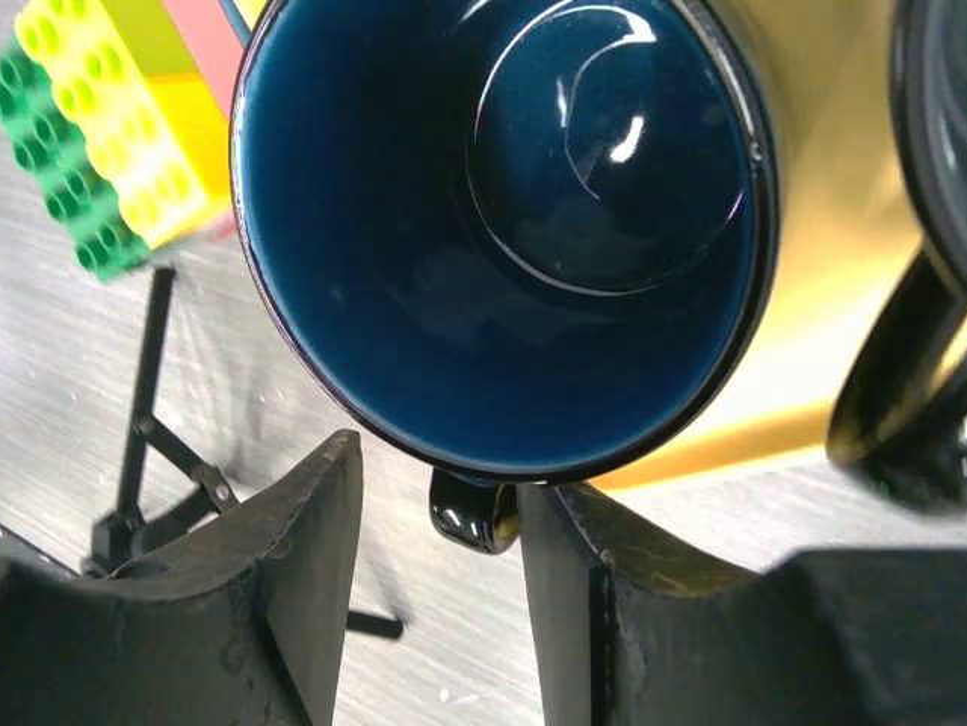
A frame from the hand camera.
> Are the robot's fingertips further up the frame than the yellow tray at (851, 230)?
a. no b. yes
a. no
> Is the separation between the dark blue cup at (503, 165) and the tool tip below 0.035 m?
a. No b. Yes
a. No
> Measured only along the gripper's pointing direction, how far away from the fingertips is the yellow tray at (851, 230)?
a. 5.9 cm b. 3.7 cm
b. 3.7 cm
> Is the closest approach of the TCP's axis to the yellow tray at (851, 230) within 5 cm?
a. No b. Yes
a. No
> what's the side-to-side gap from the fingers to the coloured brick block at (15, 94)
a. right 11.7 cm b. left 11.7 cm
b. left 11.7 cm
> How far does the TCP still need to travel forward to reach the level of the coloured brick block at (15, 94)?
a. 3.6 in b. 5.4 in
a. 3.6 in
